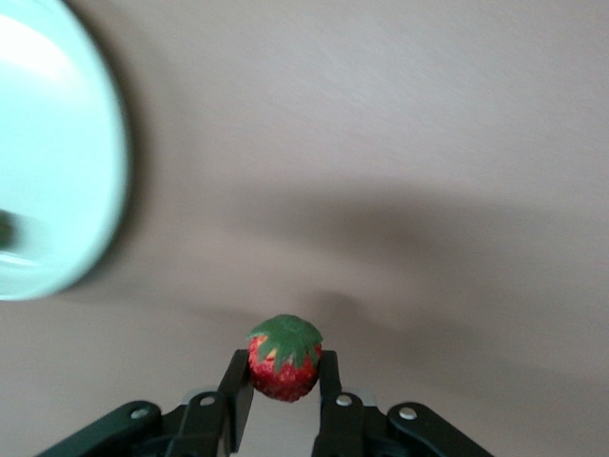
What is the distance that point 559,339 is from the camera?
0.633 ft

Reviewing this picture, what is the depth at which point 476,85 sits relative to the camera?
0.570 ft

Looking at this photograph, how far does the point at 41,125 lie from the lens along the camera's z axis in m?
0.221

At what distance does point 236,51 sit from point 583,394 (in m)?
0.260

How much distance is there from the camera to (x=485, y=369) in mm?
205

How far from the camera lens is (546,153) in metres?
0.174

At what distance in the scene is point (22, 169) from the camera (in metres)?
0.231

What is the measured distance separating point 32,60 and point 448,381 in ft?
0.996

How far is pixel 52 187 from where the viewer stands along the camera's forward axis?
0.229 meters

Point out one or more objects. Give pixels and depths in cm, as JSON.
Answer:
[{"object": "pale mint-green plate", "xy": [48, 171], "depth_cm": 22.7}, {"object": "red strawberry", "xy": [283, 354], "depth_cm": 14.1}]

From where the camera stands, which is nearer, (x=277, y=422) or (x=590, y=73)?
(x=590, y=73)

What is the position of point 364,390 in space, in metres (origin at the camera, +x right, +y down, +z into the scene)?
(0.032, 0.088, 0.205)

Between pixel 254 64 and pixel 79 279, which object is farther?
pixel 79 279

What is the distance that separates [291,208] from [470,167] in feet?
0.311

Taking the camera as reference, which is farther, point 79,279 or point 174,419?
point 79,279

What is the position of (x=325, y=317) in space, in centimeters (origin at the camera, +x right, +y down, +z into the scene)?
(1.1, 5.0, 21.7)

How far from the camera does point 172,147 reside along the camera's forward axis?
8.30 inches
